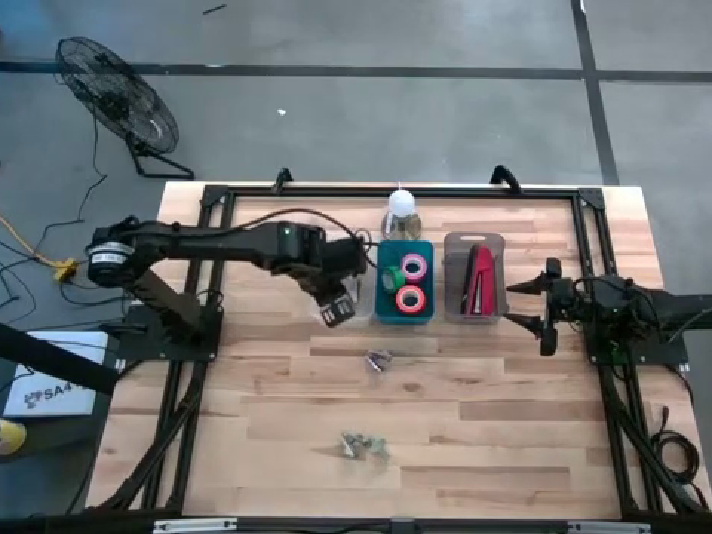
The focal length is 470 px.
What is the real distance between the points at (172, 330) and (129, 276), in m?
0.264
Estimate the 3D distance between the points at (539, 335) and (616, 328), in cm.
15.6
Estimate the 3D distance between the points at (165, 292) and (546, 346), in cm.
68.5
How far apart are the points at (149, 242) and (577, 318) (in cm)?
73.0
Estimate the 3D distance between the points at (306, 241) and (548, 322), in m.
0.484
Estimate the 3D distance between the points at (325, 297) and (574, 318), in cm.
46.6
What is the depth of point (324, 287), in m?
0.846
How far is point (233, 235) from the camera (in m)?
0.694
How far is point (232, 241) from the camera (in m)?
0.689
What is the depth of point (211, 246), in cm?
67.4
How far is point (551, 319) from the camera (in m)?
0.896
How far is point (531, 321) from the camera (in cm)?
89.1
